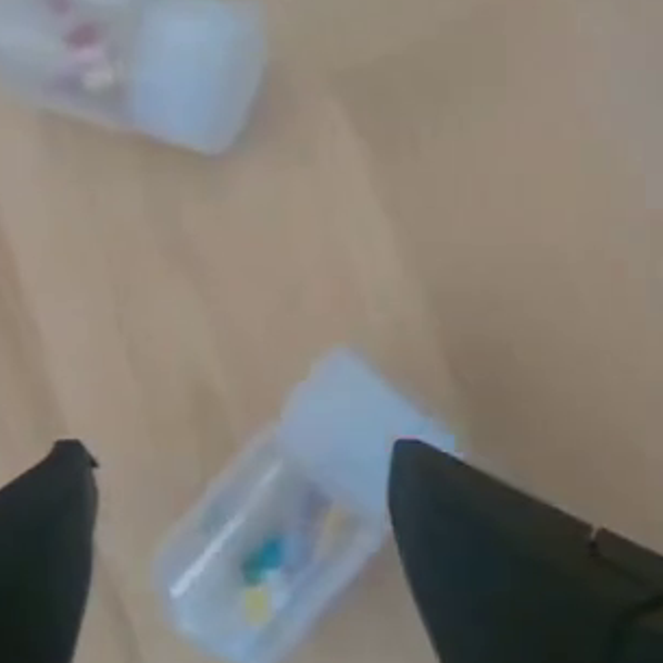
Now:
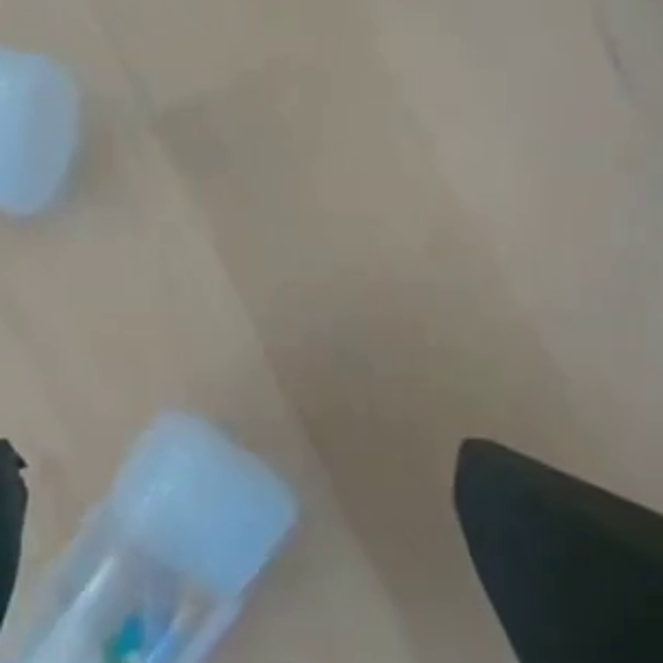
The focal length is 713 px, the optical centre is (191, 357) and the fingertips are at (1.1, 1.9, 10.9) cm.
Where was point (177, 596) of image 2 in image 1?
[322, 522]
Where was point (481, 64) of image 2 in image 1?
out of view
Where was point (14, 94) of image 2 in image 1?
[207, 41]
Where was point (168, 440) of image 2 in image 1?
[319, 376]
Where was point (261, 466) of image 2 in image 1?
[405, 403]
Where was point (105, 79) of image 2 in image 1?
[296, 30]
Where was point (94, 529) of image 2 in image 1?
[248, 454]
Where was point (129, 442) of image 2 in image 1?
[282, 374]
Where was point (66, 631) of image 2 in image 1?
[214, 546]
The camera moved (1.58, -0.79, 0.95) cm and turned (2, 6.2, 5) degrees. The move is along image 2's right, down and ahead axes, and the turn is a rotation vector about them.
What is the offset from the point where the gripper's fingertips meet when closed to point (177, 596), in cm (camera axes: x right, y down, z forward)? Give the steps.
In image 1: (322, 522)
Lens distortion: small
Corrected for the turn = (322, 522) rotated by (-2, -6.2, -5) degrees = (259, 537)
Disparity in x = 259 − 177 = 82 px
Pixels from centre = 259 − 191 = 68 px
Depth = (focal length × move right − pixels from centre × move ahead) ÷ disparity = (713 × 1.58 − 68 × 0.95) ÷ 82 = (1126.54 − 64.6) ÷ 82 = 1061.94 ÷ 82 = 13.0 cm
Right of the camera = (x − centre x) × depth ÷ focal length = (177 − 191) × 13.0 ÷ 713 = -0.3 cm
Down from the camera = (y − centre y) × depth ÷ focal length = (596 − 357) × 13.0 ÷ 713 = 4.4 cm
Offset = (right, down, depth) − fingertips = (-0.3, 4.4, 13.0) − (1.1, 1.9, 10.9) = (-1.4, 2.5, 2.1) cm
Between the fingers? no
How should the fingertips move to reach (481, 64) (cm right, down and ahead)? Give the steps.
In image 1: out of view, so can't triangulate
Depth ≈ 13.1 cm
Right of the camera = (x − centre x) × depth ÷ focal length = (481 − 191) × 13.1 ÷ 713 = 5.3 cm
Down from the camera = (y − centre y) × depth ÷ focal length = (64 − 357) × 13.1 ÷ 713 = -5.4 cm
Offset = (right, down, depth) − fingertips = (5.3, -5.4, 13.1) − (1.1, 1.9, 10.9) = (4.2, -7.3, 2.2) cm
Between the fingers? no
